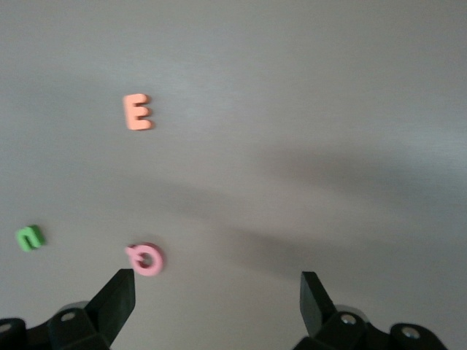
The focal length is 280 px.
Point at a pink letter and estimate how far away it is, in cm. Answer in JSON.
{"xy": [146, 259], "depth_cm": 28.6}
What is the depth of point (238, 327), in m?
0.283
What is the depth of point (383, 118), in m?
0.229
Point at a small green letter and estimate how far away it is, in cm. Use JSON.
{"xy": [29, 238], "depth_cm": 30.5}
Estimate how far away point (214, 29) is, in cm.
23.9
